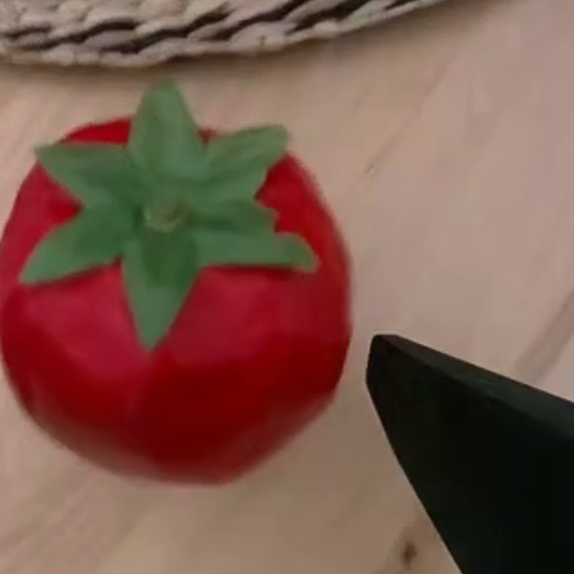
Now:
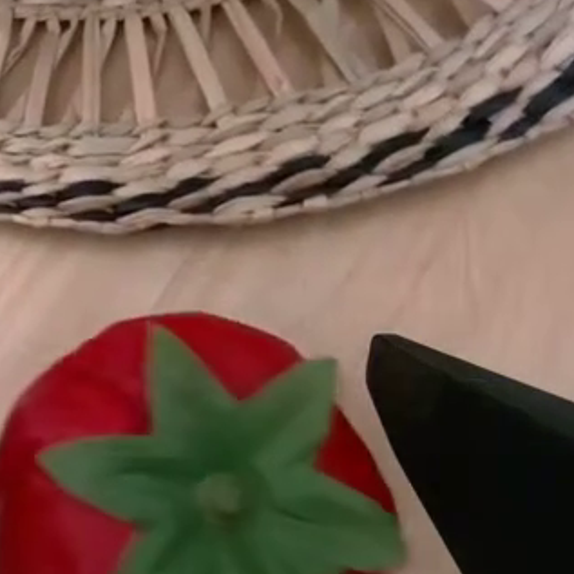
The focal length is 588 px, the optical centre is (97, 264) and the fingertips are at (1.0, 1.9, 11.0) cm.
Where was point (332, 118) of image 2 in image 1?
out of view
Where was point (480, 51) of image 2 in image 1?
out of view
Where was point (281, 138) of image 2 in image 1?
out of view
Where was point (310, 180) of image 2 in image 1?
[321, 6]
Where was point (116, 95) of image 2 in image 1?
out of view
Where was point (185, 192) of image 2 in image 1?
[203, 25]
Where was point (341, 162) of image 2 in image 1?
out of view
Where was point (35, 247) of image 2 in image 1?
[61, 88]
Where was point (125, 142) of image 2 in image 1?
out of view
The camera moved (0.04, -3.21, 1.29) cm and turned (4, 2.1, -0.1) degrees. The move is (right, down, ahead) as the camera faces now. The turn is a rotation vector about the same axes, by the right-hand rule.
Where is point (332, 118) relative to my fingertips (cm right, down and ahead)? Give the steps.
Match in image 1: out of view, so can't triangulate
Estimated depth ≈ 13.4 cm
Right of the camera = (x - centre x) · depth / focal length = (332 - 97) · 13.4 / 588 = 5.4 cm
Down from the camera = (y - centre y) · depth / focal length = (118 - 264) · 13.4 / 588 = -3.3 cm
Offset = (right, down, depth) - fingertips = (5.4, -3.3, 13.4) - (1.0, 1.9, 11.0) = (4.4, -5.2, 2.4) cm
Between the fingers? no
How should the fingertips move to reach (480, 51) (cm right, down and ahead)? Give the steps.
Match in image 1: out of view, so can't triangulate
Estimated depth ≈ 13.0 cm
Right of the camera ≈ 8.6 cm
Down from the camera ≈ -4.8 cm
Offset = (right, down, depth) - fingertips = (8.6, -4.8, 13.0) - (1.0, 1.9, 11.0) = (7.6, -6.7, 2.0) cm
Between the fingers? no
